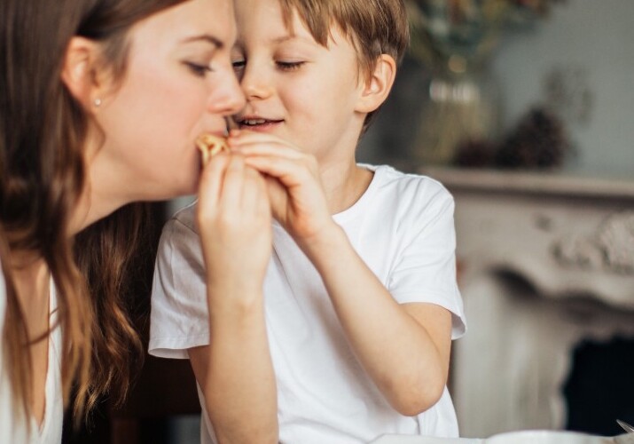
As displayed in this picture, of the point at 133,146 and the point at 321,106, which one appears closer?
the point at 133,146

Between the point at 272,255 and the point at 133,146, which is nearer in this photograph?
the point at 133,146

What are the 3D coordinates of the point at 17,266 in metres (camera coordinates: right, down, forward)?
(-0.36, 0.05, 1.10)

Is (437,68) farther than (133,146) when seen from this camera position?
Yes

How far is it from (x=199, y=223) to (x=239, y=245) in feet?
0.17

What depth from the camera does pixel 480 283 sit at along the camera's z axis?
2.97 m

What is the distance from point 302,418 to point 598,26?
1993mm

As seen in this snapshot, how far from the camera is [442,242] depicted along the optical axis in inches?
54.7

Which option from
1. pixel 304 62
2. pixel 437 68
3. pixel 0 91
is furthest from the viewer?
pixel 437 68

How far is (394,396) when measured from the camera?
119cm

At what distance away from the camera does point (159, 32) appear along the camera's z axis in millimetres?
1038

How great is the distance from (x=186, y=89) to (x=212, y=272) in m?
0.21

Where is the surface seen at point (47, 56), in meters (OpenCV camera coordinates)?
(-0.29, -0.18, 0.98)

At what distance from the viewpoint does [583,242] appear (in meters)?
2.68

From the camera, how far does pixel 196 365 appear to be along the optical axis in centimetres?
130

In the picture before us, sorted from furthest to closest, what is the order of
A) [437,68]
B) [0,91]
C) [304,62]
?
[437,68]
[304,62]
[0,91]

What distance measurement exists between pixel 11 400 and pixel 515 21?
227cm

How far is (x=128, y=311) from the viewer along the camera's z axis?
1.47 meters

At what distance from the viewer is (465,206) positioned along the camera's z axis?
2.88m

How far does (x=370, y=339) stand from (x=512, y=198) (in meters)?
1.73

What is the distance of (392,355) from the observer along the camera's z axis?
45.4 inches

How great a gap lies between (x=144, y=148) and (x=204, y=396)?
376mm

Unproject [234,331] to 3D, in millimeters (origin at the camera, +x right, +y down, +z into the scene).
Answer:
(-97, 129, 1086)
